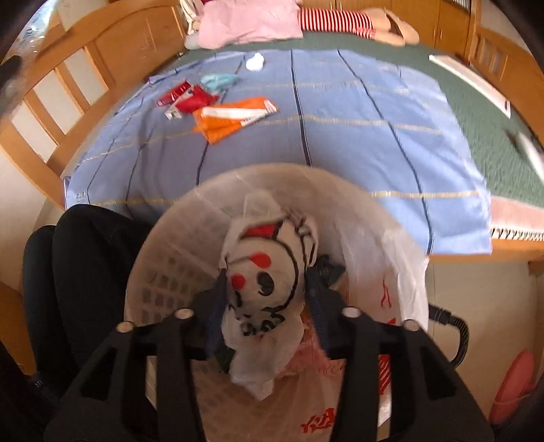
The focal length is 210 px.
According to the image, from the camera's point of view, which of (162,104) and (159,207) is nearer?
(159,207)

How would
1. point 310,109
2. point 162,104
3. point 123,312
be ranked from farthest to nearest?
point 162,104
point 310,109
point 123,312

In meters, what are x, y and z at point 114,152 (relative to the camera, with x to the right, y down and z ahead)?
(-0.383, -0.170, 0.391)

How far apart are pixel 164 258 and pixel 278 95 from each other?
1.239 ft

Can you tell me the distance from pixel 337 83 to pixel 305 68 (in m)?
0.124

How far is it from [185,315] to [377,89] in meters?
0.533

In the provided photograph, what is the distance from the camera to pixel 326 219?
19.7cm

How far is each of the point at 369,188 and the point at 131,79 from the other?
3.012 ft

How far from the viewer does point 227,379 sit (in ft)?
0.698

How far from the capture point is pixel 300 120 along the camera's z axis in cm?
32.9

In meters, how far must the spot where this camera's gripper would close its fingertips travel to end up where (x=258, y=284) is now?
0.024

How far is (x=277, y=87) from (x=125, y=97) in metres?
0.627

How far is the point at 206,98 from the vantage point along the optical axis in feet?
1.291

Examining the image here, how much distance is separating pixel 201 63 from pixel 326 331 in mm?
872

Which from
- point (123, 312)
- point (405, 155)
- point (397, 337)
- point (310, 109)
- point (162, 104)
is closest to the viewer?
point (397, 337)

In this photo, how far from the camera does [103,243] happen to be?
0.654 ft

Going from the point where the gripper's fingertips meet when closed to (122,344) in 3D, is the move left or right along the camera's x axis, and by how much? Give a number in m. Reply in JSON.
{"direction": "left", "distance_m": 0.053}

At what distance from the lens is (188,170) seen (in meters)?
0.311

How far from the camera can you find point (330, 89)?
14.81 inches

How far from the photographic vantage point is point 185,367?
0.157 feet

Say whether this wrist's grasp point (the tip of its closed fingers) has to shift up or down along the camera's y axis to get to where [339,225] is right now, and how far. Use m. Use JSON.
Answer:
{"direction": "up", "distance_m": 0.033}

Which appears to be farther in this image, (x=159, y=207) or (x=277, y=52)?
(x=277, y=52)

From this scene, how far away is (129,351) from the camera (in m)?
0.049

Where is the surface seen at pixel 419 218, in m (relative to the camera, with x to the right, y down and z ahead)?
(0.202, -0.003, 0.228)

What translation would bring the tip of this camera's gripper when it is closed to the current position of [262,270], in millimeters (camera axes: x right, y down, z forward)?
(-5, -11, -22)

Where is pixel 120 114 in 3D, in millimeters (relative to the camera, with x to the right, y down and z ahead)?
(-511, -365, 512)

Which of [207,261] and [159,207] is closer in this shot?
[207,261]
